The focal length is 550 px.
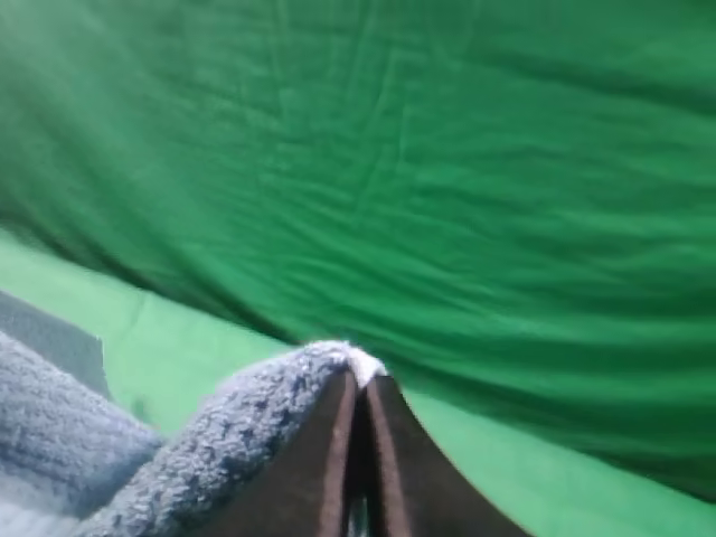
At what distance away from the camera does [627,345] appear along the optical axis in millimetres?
429

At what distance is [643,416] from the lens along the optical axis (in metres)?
0.469

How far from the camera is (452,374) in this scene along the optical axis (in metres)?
0.544

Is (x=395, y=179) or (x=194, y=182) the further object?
(x=194, y=182)

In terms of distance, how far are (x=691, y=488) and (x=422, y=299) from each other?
277 millimetres

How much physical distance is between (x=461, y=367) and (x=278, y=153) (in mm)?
265

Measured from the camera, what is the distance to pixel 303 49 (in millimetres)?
388

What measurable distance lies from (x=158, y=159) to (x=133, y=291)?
178 millimetres

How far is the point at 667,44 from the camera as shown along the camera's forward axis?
29.1cm

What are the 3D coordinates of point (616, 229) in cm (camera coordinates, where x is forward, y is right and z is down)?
(37.1, 17.4, -1.7)

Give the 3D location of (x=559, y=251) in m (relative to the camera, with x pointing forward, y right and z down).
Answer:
(0.402, 0.147, -0.003)

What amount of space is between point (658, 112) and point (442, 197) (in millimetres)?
152

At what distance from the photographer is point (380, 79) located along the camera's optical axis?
1.238 ft

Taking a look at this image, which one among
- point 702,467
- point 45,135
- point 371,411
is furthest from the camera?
point 45,135

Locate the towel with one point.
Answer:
[224,436]

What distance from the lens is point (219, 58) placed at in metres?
0.424

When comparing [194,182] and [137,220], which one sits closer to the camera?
[194,182]

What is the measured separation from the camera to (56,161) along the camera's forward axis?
600 mm
